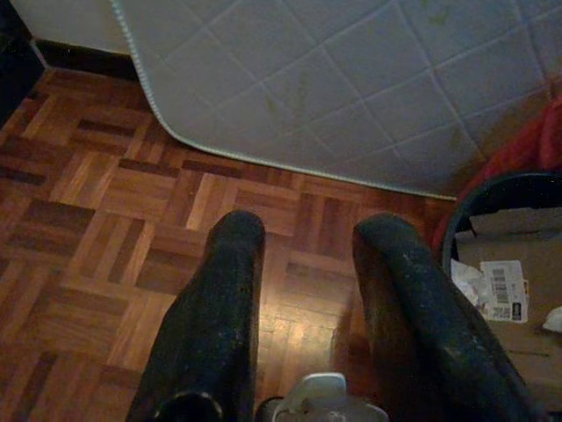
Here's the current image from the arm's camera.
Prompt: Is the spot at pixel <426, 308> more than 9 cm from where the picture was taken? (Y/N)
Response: N

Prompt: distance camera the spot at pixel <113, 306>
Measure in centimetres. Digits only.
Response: 57.6

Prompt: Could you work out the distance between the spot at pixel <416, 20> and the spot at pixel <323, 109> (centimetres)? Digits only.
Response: 17.9

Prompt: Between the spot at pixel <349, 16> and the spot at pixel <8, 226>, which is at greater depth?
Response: spot at pixel <8, 226>

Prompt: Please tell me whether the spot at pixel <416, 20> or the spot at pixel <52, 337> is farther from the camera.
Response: spot at pixel <52, 337>

